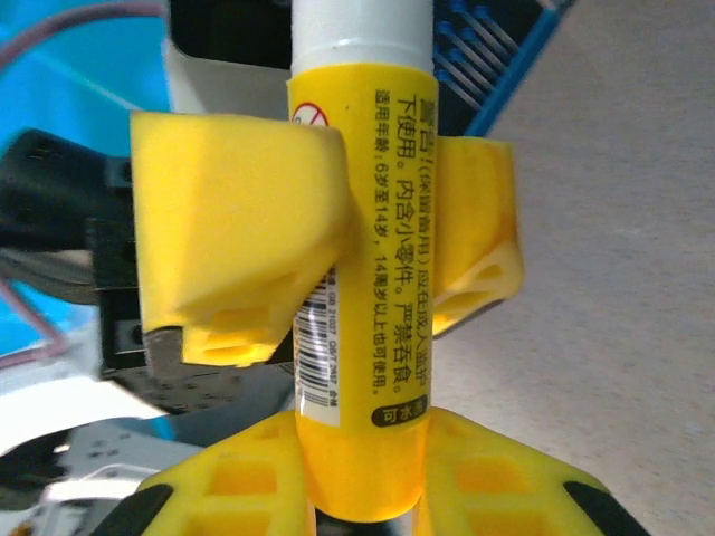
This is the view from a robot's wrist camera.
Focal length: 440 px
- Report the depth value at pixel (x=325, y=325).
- Roughly 0.069m from the viewpoint.
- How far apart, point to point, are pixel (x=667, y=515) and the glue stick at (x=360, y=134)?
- They're about 0.372m apart.
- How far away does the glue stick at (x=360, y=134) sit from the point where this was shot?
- About 0.064m from the camera.
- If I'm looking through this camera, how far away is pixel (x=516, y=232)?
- The camera is 0.067m from pixel (x=516, y=232).
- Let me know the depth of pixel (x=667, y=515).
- The depth is 0.302m.
